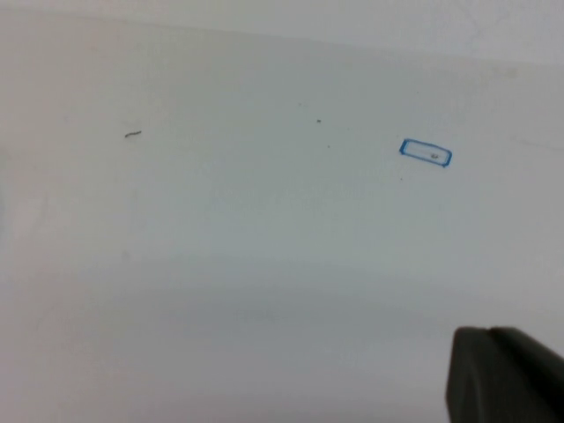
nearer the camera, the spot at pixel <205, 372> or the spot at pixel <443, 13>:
The spot at pixel <205, 372>.
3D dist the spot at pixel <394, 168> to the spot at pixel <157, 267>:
18 cm.
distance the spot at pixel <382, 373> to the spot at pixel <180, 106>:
25 cm.
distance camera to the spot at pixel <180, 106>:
41 cm.
